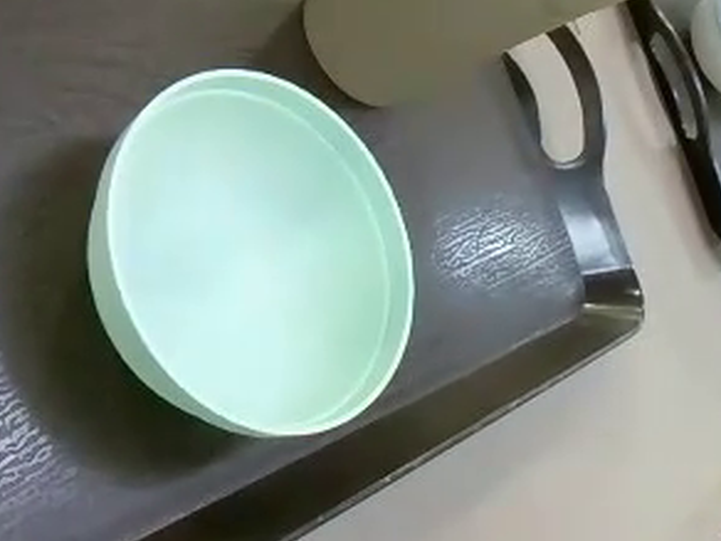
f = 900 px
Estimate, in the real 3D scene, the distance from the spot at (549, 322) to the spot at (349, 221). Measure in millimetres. They're about 172 millimetres apart.
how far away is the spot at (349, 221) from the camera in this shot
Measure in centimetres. Depth: 31.5 centimetres.
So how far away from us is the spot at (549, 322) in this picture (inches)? It's roughly 17.6 inches from the lens.
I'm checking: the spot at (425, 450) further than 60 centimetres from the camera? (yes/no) No.
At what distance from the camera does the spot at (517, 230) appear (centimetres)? Its depth is about 44.9 centimetres.
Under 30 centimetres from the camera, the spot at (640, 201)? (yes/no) No.
